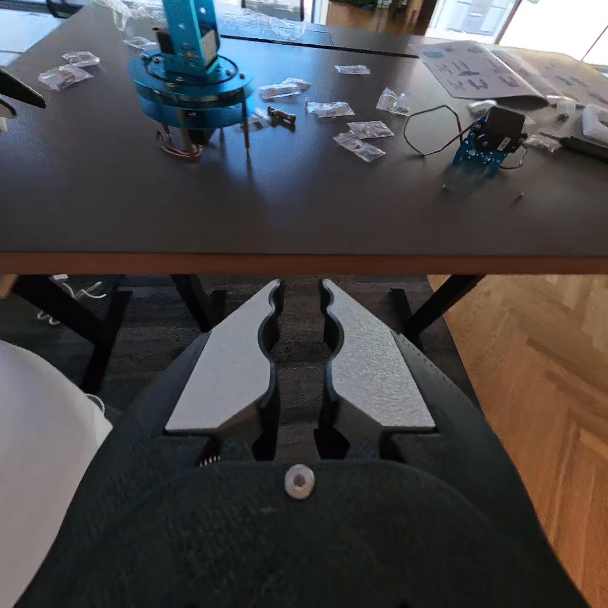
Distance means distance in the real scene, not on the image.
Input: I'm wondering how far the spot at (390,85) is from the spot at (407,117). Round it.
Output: The distance is about 12 cm.
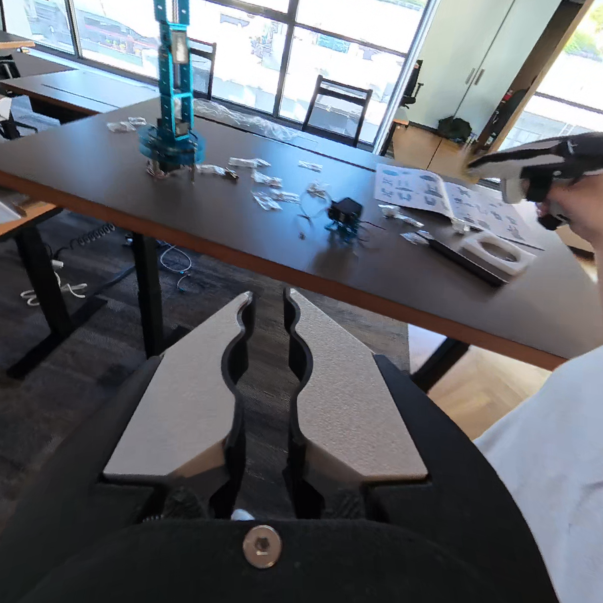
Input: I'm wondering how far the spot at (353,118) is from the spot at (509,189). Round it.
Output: The distance is about 259 cm.
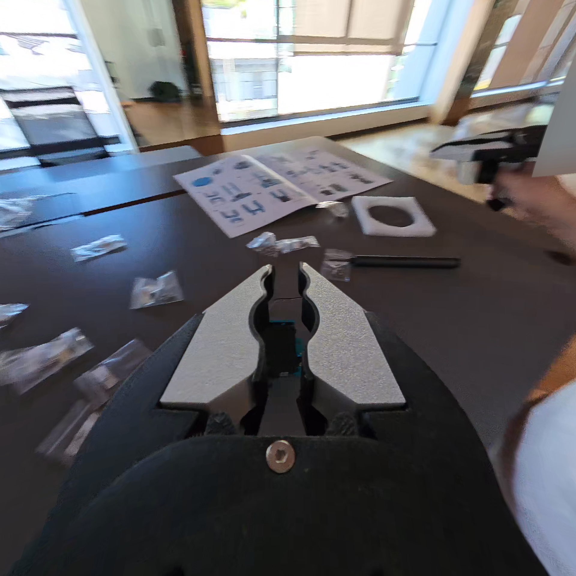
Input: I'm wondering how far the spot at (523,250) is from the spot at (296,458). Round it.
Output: The distance is about 53 cm.
